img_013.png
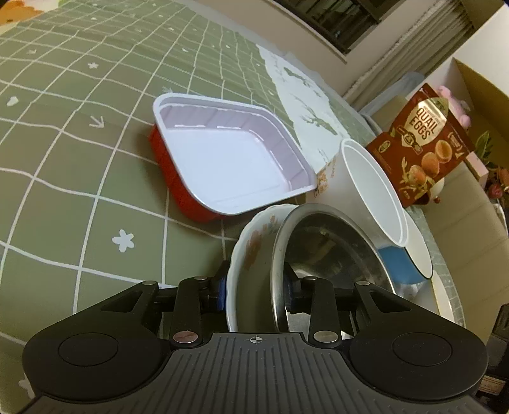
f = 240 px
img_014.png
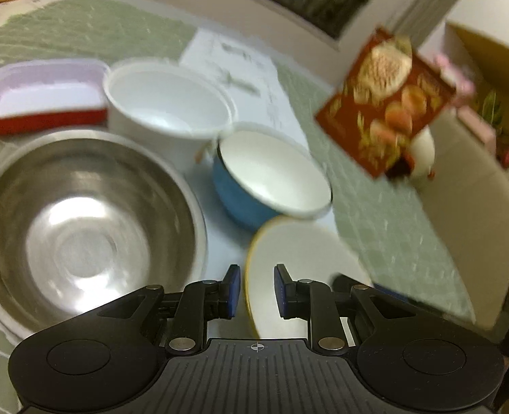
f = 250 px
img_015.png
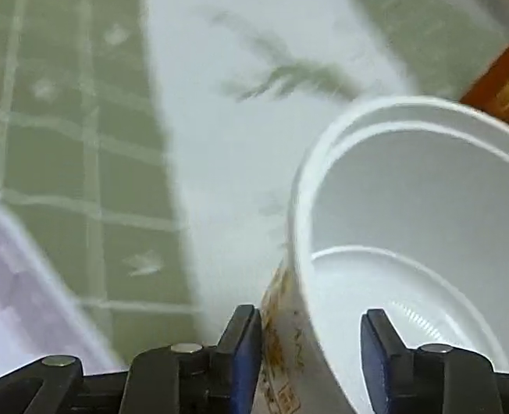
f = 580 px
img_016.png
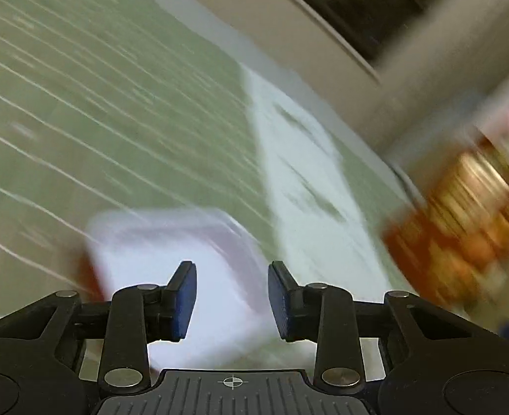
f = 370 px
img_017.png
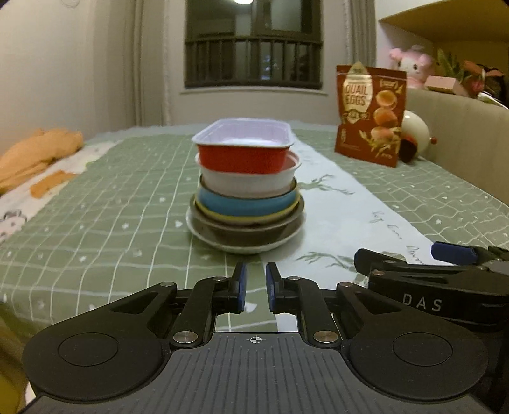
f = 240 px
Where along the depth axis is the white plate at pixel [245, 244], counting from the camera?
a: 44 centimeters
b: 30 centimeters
b

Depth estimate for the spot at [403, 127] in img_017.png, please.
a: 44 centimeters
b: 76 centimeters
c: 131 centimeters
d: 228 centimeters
b

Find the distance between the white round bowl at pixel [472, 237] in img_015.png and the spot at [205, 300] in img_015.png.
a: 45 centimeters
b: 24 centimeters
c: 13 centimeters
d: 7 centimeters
c

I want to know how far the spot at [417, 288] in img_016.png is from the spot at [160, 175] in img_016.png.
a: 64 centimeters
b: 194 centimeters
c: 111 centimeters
a

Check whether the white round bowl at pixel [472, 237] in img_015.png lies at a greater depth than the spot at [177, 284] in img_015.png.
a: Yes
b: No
b

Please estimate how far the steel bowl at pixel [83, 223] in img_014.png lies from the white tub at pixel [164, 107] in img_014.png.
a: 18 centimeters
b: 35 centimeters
a

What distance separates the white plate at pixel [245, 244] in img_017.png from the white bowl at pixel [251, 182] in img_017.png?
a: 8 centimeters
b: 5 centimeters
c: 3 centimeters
a

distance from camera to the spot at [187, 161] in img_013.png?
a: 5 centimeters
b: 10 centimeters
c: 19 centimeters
c

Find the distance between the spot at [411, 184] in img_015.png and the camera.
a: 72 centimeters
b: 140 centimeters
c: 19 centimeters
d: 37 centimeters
c

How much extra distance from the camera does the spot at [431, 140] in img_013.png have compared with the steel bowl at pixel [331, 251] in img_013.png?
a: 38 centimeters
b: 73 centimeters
a

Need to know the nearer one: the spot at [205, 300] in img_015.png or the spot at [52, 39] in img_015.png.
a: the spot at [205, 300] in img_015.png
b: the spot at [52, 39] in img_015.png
a

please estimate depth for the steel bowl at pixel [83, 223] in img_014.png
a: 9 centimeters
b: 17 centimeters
b

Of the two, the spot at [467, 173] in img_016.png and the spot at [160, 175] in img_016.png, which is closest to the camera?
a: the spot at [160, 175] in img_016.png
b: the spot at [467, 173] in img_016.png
a

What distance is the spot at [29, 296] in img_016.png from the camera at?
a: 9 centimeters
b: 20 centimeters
b

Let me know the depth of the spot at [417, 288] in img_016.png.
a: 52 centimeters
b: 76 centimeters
b

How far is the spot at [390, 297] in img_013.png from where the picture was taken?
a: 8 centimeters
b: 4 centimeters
a

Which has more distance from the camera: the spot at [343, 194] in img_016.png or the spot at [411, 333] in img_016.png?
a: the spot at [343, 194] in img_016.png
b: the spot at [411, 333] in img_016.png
a

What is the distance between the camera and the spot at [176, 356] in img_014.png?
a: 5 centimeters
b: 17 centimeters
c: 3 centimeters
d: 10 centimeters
a

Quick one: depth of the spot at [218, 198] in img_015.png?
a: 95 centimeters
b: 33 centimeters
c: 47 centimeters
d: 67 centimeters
b

